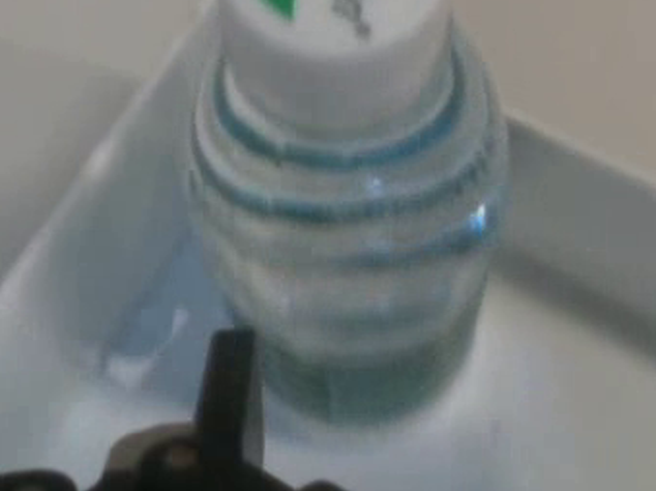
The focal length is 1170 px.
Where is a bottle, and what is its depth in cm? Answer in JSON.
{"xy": [345, 182], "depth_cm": 19.2}
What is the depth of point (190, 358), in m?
0.321
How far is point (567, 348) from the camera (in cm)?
31.8
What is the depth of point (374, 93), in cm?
17.3
